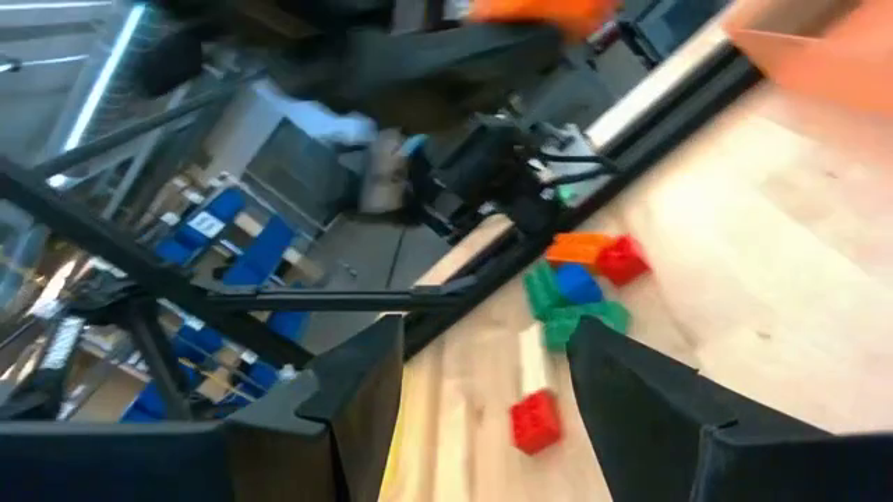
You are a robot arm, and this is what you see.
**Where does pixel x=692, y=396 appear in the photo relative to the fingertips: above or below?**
below

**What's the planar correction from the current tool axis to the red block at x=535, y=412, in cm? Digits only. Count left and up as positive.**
[-5.2, -16.0]

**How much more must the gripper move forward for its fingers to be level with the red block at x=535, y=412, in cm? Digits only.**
16.4

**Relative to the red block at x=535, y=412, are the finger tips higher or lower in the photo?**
higher

